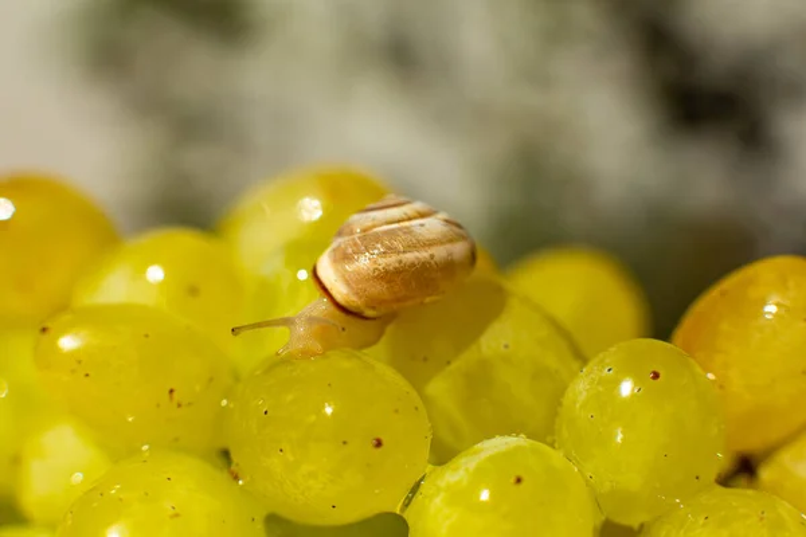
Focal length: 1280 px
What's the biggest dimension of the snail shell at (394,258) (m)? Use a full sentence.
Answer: Judging from the image, the snail shell at (394,258) is about 0.015 metres long.
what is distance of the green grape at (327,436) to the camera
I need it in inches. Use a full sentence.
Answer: The estimated depth of the green grape at (327,436) from the camera is 4.2 inches.
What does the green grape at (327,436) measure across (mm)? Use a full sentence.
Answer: To grasp the green grape at (327,436), the gripper must open about 17 millimetres.
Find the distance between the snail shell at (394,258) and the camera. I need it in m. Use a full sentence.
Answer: Seen from the camera, the snail shell at (394,258) lies at a depth of 0.117 metres.
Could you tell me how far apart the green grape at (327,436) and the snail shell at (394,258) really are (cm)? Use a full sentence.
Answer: As the crow flies, the green grape at (327,436) to the snail shell at (394,258) is 2.0 centimetres.
